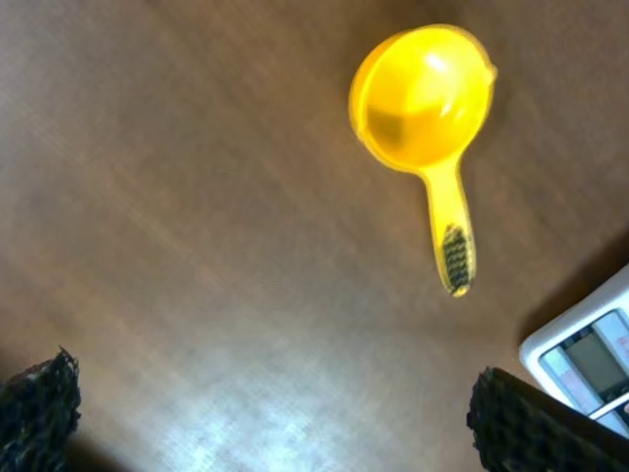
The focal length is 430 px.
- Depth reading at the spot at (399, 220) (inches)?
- 10.0 inches
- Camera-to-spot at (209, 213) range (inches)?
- 9.1 inches
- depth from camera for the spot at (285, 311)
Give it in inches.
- 10.1 inches
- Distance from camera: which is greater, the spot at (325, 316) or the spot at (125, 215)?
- The spot at (325, 316)
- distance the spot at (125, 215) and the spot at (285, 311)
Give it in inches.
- 4.2 inches
